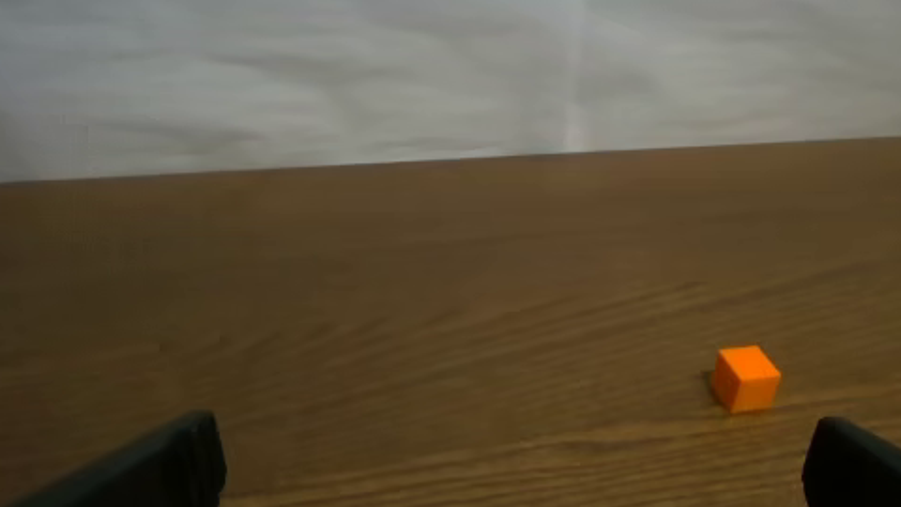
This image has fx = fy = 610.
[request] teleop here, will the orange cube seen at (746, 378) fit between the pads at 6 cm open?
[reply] yes
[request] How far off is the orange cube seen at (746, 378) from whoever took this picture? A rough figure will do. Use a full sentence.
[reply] The camera is separated from the orange cube seen at (746, 378) by 34 cm.
